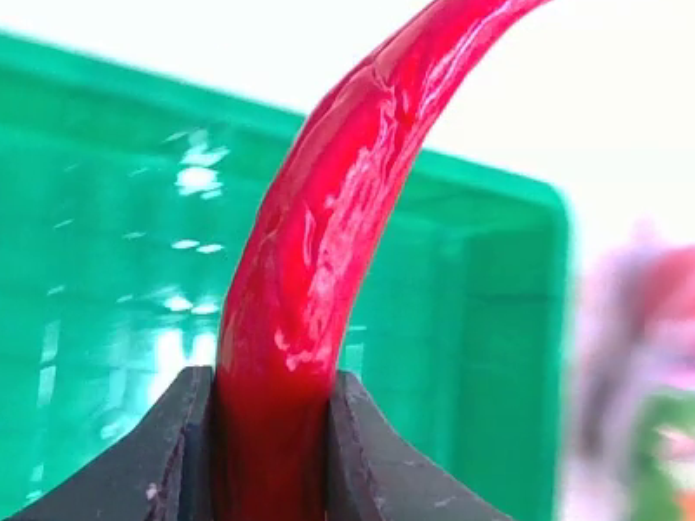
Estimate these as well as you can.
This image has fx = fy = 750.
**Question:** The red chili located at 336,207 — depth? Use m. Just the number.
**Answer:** 0.117

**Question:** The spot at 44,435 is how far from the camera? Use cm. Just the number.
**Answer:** 26.4

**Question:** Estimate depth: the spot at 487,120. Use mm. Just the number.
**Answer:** 407

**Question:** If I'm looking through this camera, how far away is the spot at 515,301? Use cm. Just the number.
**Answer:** 35.8

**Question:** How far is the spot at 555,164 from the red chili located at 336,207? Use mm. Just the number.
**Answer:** 341

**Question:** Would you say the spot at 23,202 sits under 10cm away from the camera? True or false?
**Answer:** False.

